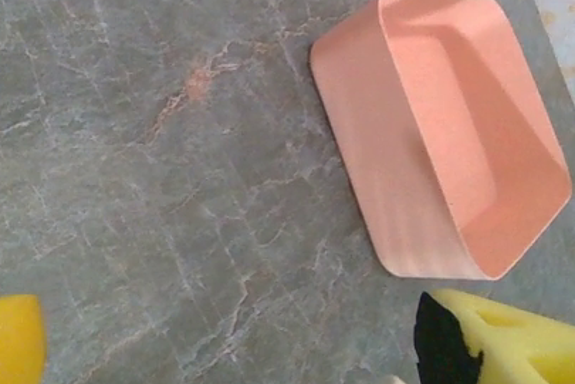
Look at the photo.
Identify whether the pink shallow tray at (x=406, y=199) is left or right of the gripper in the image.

right

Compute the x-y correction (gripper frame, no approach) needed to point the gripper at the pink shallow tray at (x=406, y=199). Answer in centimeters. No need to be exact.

right: 7 centimeters, then down: 6 centimeters

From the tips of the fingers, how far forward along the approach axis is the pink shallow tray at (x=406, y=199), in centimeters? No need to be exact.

approx. 13 centimeters

